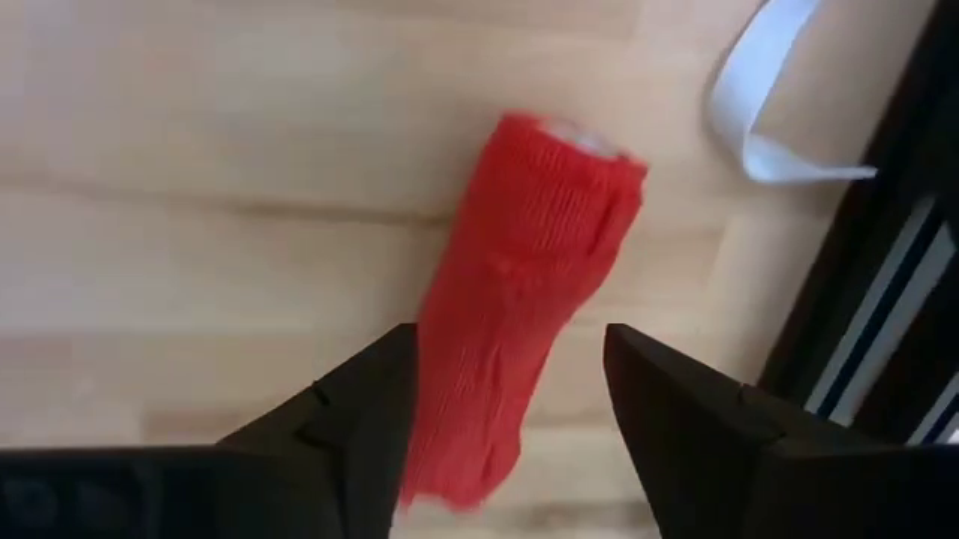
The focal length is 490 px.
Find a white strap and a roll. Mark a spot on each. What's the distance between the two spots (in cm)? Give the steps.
White strap: at (764, 90), depth ≈ 14.1 cm
Roll: at (525, 285), depth ≈ 12.9 cm
Gap in the image plane ≈ 9.1 cm
Depth gap = 14.1 - 12.9 = 1.2 cm
Total distance = sqrt(gap in the image plane^2 + depth gap^2) = sqrt(9.1^2 + 1.2^2) = 9.2 cm
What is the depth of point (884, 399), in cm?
19.6
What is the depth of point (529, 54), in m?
0.13
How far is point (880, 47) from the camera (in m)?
0.14
